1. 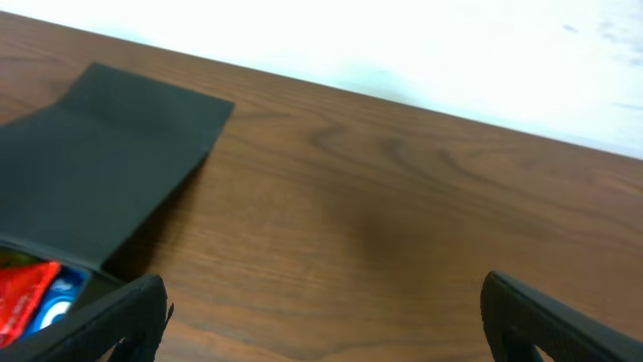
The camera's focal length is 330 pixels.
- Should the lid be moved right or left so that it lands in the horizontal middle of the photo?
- Right.
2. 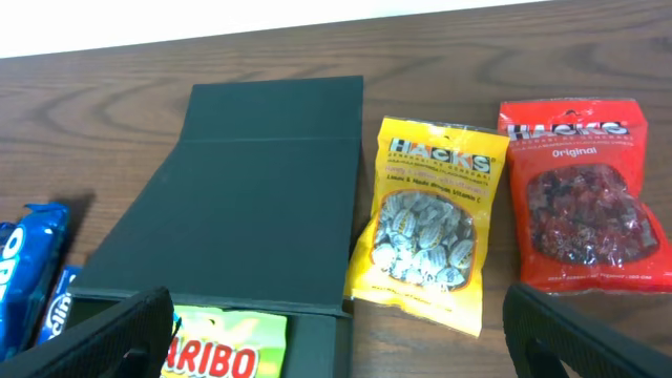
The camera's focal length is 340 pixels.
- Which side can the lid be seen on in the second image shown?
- Left.
